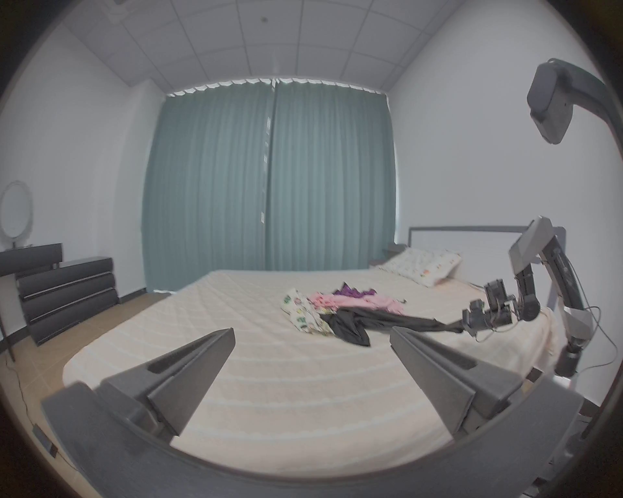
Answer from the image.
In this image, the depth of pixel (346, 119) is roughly 1.82 m.
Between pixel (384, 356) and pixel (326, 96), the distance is 2.72 m.
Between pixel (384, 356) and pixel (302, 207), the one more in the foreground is pixel (384, 356).
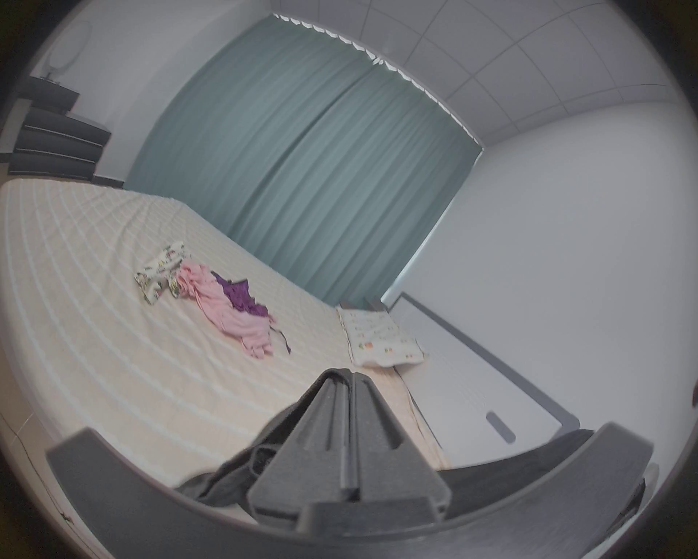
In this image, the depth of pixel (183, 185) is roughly 1.37 m.
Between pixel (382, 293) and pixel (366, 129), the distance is 1.68 m.
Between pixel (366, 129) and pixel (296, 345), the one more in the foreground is pixel (296, 345).
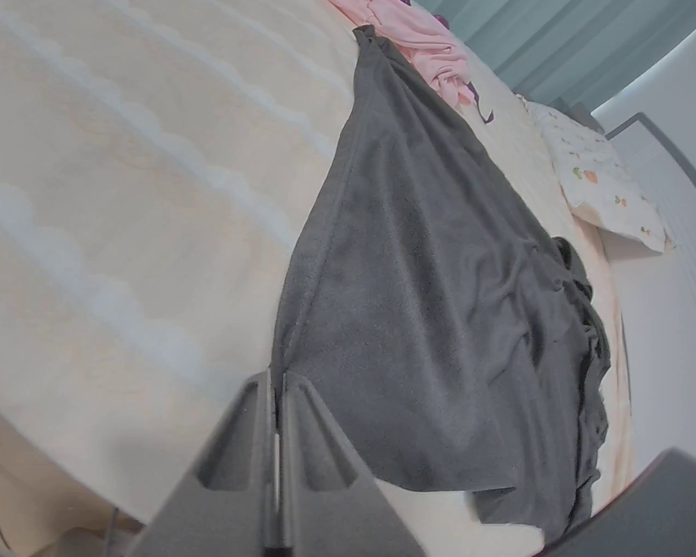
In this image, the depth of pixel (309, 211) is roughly 0.15 m.
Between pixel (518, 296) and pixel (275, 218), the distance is 0.22 m.
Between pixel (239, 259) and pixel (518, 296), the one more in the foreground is pixel (239, 259).
